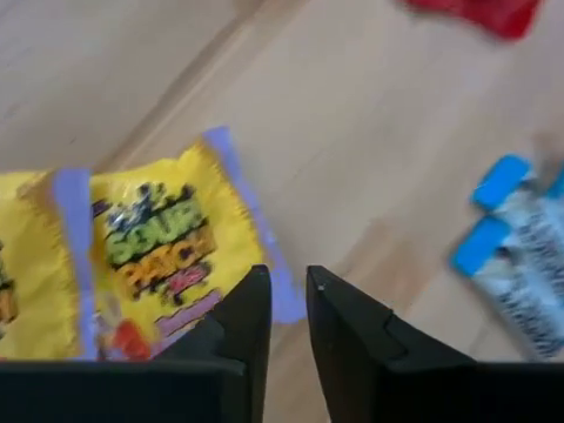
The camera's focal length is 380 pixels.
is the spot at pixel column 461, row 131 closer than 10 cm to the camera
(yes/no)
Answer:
no
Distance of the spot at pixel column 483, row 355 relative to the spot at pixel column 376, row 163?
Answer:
The spot at pixel column 376, row 163 and the spot at pixel column 483, row 355 are 11.7 cm apart.
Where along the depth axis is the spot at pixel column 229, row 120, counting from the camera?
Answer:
The photo places the spot at pixel column 229, row 120 at a depth of 14.9 cm.
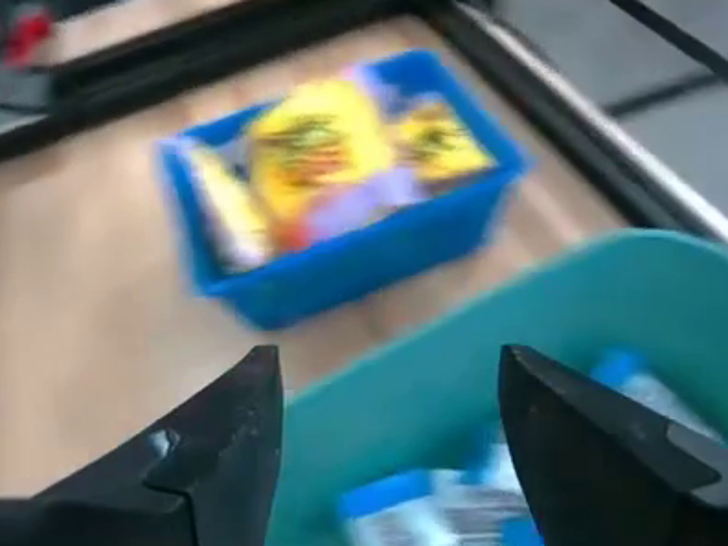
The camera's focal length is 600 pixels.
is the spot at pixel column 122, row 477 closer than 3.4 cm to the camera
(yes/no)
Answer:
no
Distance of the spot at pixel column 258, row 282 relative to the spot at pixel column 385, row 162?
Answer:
The spot at pixel column 385, row 162 and the spot at pixel column 258, row 282 are 7.5 cm apart.
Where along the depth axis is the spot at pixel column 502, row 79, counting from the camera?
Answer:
The photo places the spot at pixel column 502, row 79 at a depth of 37.4 cm.
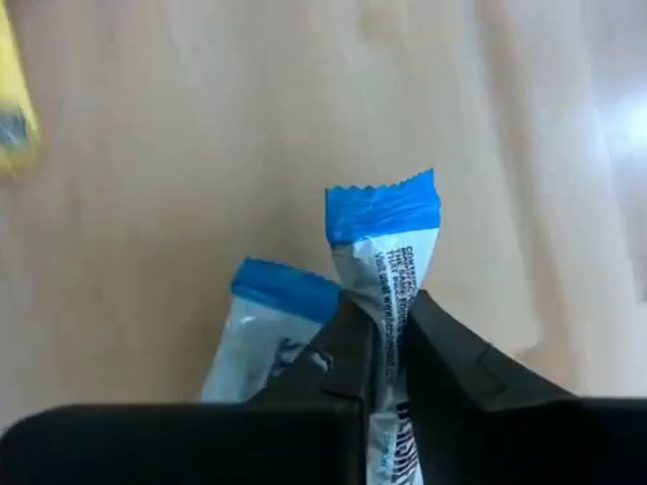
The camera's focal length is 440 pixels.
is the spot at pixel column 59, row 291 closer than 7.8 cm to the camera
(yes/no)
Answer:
no
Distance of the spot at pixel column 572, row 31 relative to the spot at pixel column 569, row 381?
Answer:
The spot at pixel column 569, row 381 and the spot at pixel column 572, row 31 are 11.6 cm apart.
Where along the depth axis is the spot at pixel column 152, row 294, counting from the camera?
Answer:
The photo places the spot at pixel column 152, row 294 at a depth of 11.5 cm.
